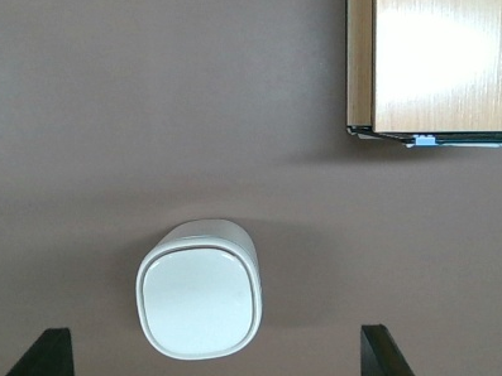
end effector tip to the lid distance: 37.8cm.
